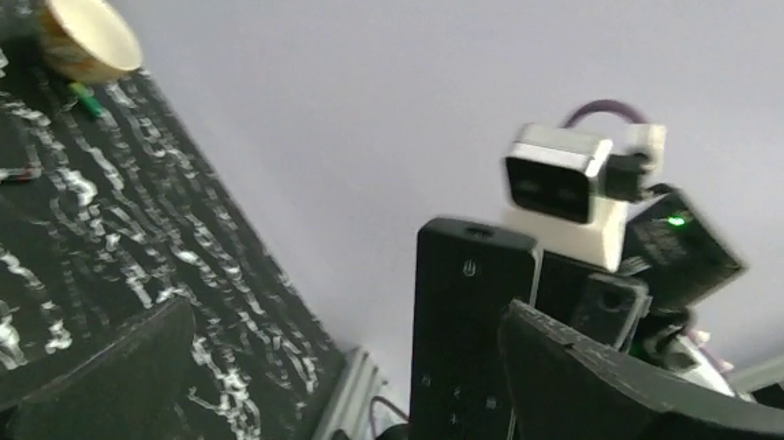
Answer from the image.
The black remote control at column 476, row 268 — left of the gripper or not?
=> no
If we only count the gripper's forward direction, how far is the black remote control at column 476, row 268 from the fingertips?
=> 19 millimeters
